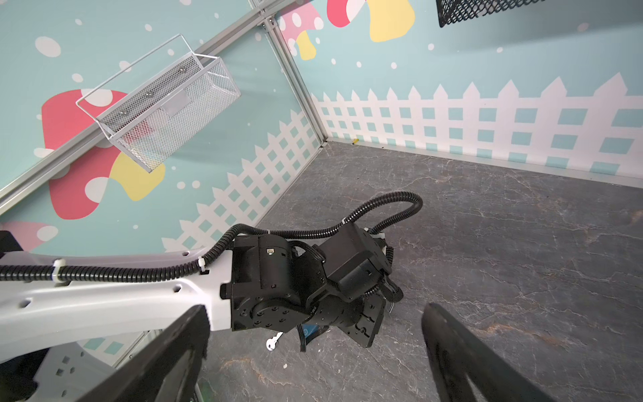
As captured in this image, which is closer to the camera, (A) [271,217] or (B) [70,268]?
(B) [70,268]

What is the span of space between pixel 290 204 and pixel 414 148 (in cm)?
40.1

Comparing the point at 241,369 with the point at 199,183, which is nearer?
the point at 241,369

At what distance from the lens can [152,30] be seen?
19.89 inches

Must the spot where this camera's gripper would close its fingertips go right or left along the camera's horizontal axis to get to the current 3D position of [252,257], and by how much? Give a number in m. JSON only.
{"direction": "left", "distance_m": 0.065}

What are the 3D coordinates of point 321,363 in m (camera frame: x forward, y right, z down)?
(0.397, 0.010, 0.282)

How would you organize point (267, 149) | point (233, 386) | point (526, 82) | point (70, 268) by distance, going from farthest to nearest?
point (267, 149), point (233, 386), point (526, 82), point (70, 268)

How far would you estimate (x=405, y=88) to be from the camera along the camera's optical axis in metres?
0.547

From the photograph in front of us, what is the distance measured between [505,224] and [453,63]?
30.3 cm

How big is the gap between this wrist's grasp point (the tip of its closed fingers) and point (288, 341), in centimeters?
42.1

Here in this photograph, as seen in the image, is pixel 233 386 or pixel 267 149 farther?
pixel 267 149

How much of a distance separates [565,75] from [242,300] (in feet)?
1.814

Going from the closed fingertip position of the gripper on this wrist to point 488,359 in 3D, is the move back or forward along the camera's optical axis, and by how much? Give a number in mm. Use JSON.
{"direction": "back", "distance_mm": 31}

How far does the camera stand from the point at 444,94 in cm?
49.6

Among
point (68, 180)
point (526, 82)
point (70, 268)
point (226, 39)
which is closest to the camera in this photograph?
point (70, 268)

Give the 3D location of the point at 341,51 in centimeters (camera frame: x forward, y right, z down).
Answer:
(59.3, 6.8, -34.8)

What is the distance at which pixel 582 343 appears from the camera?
0.931 ft

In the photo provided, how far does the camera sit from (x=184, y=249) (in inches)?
25.98

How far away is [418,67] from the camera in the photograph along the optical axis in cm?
49.3

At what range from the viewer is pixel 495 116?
46.1 centimetres

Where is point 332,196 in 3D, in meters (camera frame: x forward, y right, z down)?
(0.648, 0.048, 0.011)

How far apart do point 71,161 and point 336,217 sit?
1.884 ft

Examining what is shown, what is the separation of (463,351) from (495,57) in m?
0.503

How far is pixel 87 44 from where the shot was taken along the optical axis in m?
0.447

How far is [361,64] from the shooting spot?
579mm

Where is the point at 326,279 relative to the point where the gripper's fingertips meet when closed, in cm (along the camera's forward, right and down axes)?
(13.8, 1.1, 3.4)

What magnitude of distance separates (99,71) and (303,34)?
48.2cm
